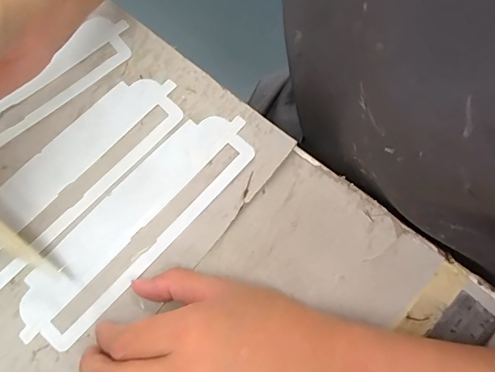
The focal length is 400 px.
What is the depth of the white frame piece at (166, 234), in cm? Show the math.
Edges: (244, 121), (50, 345)
Actual size ~ 19.4 cm
Size in pixels = sqrt((244 - 50)**2 + (345 - 121)**2) = 296 px
Distance = focal length * actual size / size in pixels = 400 * 19.4 / 296 = 26.2 cm
